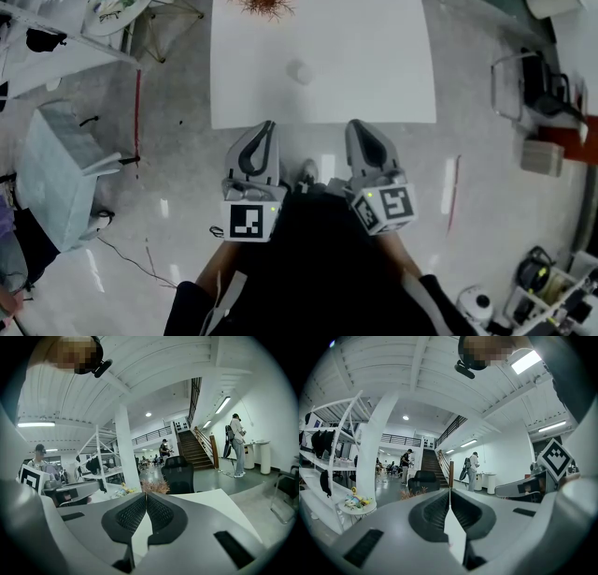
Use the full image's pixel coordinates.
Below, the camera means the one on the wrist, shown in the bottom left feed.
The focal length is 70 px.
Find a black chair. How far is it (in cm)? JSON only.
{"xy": [180, 472], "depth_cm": 100.9}
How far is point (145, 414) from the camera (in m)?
5.973
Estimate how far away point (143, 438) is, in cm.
696.4
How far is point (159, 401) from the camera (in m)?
4.705
